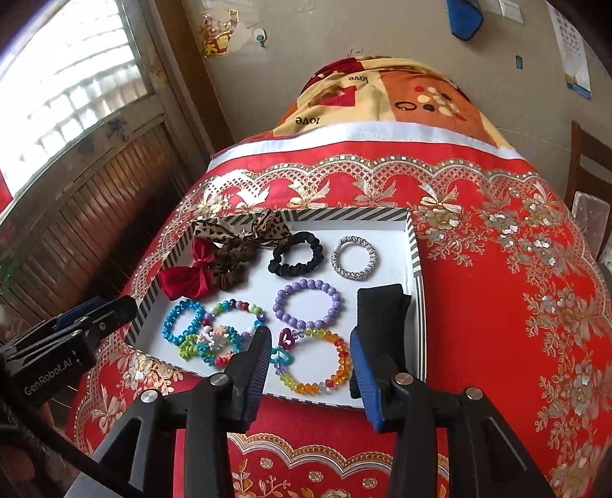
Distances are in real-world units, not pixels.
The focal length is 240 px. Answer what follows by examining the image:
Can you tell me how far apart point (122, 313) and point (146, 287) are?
265 mm

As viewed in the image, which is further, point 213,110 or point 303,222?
point 213,110

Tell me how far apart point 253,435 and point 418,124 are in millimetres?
529

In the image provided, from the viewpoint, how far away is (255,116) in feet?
2.45

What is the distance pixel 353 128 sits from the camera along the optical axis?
1.366 ft

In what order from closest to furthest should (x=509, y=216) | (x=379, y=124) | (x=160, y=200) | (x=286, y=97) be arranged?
(x=509, y=216) → (x=379, y=124) → (x=160, y=200) → (x=286, y=97)

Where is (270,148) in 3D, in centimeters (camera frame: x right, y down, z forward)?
(-7.3, -21.2, 47.1)

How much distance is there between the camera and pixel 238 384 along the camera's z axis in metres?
0.07

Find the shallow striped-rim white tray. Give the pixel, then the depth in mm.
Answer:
(412, 251), 241 mm

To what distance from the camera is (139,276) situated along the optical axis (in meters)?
0.37

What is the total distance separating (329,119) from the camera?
17.85 inches

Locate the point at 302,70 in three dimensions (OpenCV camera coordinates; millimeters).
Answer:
(-12, -556, 597)

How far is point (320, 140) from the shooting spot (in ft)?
1.44

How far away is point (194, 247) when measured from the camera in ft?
1.05

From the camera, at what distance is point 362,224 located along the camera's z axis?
30.8 cm

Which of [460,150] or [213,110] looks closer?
[460,150]

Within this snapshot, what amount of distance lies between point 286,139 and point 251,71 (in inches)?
15.94

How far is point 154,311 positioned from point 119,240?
32.3cm
